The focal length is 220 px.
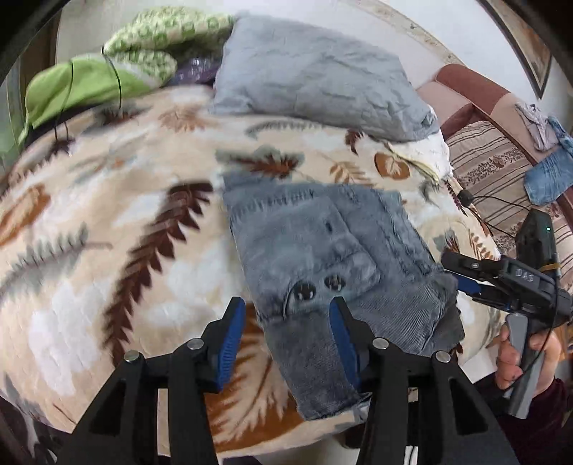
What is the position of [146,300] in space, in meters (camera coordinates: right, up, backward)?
(-0.116, -0.045, -0.152)

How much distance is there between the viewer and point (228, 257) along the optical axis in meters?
0.202

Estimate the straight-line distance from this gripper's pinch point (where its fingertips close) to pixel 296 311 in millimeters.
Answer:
25

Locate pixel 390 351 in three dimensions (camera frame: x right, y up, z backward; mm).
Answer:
(40, -40, -69)

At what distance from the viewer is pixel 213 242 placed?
8.15 inches

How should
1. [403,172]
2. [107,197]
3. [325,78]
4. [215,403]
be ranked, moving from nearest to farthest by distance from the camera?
1. [215,403]
2. [107,197]
3. [325,78]
4. [403,172]

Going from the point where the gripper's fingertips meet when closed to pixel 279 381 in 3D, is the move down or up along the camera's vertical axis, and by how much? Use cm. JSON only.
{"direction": "down", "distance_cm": 7.3}

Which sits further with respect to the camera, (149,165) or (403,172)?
(403,172)

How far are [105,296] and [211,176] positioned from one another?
0.646 ft

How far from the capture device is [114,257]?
0.162 m

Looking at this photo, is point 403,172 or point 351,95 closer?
point 351,95

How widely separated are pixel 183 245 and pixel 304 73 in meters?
0.475

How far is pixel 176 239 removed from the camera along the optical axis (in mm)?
197

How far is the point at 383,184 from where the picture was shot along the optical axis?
398 millimetres

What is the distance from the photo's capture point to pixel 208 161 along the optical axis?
29.0cm

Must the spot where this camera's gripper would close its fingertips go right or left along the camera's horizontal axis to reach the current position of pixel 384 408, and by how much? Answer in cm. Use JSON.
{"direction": "right", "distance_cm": 2.8}

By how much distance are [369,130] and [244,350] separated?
608mm

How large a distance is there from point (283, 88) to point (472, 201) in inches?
25.50

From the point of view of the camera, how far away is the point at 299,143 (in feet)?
1.312

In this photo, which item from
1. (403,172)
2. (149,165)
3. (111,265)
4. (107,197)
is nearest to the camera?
(111,265)

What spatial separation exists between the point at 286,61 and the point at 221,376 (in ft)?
1.932

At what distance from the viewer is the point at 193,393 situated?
5.1cm

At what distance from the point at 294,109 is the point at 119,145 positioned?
1.279 ft

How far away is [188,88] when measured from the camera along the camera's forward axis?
43.6 cm

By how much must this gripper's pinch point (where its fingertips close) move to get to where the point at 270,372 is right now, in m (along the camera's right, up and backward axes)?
(-0.011, -0.065, -0.022)

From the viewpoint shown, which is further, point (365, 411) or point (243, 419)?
point (365, 411)

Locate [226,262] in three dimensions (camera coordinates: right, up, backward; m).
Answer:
(-0.055, -0.015, -0.197)
